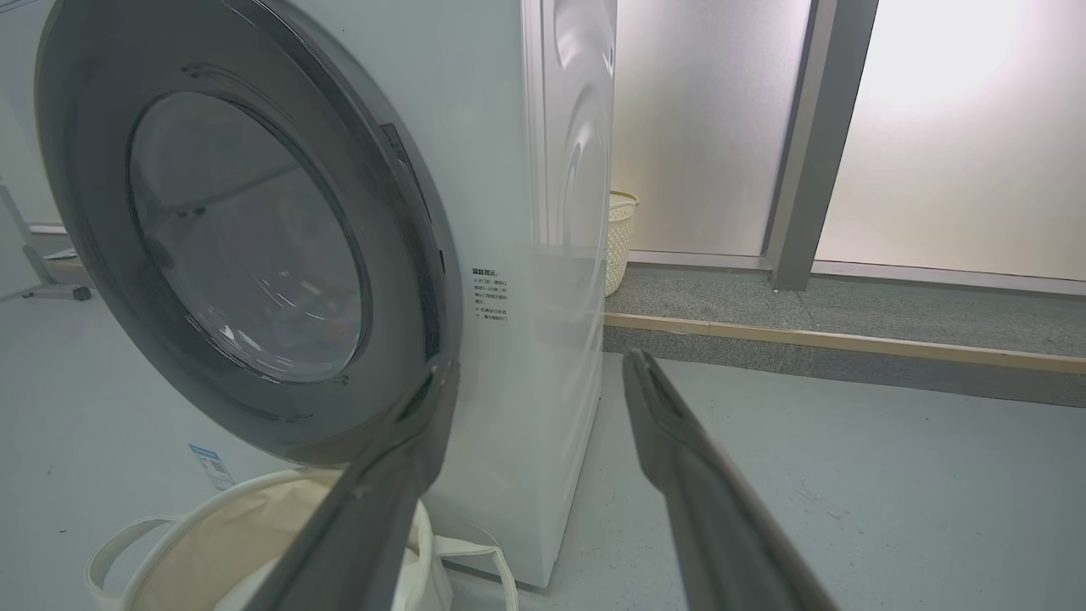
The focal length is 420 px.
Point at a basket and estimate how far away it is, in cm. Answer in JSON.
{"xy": [624, 202], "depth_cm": 97.9}
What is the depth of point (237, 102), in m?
0.328
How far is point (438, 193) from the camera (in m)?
0.327
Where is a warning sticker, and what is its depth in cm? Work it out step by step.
Position in the image: (488, 285)
Endpoints: (490, 269), (490, 320)
Size in the image = 320 - 269 = 51 px
Actual size: about 4.6 cm
Depth = focal length * actual size / size in the image = 420 * 4.6 / 51 = 37.9 cm
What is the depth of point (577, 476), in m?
0.704
